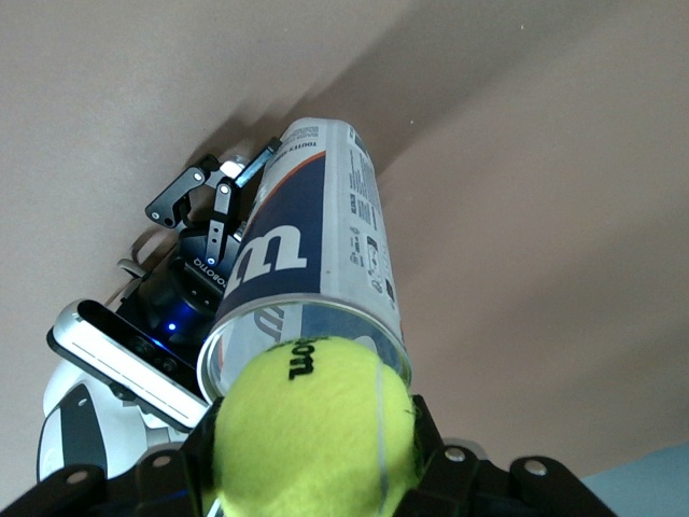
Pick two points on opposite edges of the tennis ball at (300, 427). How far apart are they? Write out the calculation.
Real size ≈ 6.0 cm
Edge pixels: (214, 427), (413, 427)
Size in the image = 413 - 214 = 199 px
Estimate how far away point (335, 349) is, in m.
0.13
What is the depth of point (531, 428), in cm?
56.9
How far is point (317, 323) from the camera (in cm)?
16.7
